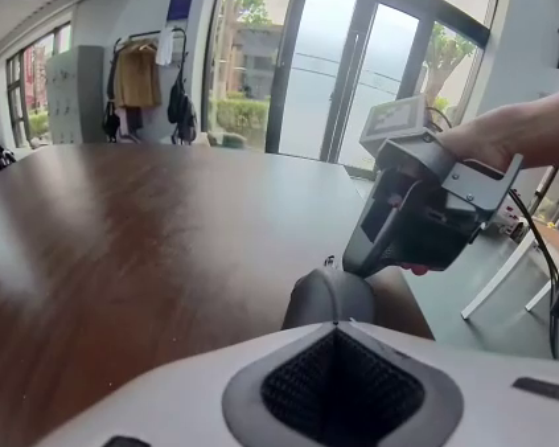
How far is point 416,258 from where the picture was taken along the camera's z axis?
0.146 meters

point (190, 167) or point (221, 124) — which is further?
point (221, 124)

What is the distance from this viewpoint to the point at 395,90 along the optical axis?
1969 millimetres

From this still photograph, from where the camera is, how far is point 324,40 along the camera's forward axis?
1.833 metres

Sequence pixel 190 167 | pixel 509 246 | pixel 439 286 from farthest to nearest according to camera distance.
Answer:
pixel 509 246, pixel 439 286, pixel 190 167

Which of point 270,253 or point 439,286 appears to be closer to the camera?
point 270,253

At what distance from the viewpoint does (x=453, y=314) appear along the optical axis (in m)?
0.917

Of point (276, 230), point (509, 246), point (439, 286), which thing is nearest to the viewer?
point (276, 230)

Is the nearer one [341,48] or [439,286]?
[439,286]

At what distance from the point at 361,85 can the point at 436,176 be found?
8.882 feet

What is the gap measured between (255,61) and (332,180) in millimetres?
2568

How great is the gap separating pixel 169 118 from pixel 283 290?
2412 mm

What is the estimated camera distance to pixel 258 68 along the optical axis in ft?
7.092

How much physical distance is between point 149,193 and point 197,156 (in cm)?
19.3

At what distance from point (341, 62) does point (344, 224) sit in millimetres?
2612

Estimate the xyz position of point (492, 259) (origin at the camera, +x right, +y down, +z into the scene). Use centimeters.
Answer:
(219.0, 40.2, 132.8)

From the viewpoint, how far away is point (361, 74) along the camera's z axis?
77.72 inches

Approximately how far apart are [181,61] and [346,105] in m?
1.950

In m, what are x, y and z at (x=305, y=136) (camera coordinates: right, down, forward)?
(0.314, -1.151, 2.517)

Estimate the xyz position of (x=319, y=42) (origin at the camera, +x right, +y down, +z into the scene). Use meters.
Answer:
(0.337, -2.137, 1.862)

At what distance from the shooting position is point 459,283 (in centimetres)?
112.5

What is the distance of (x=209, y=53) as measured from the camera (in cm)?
207.5

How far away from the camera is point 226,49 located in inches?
81.69
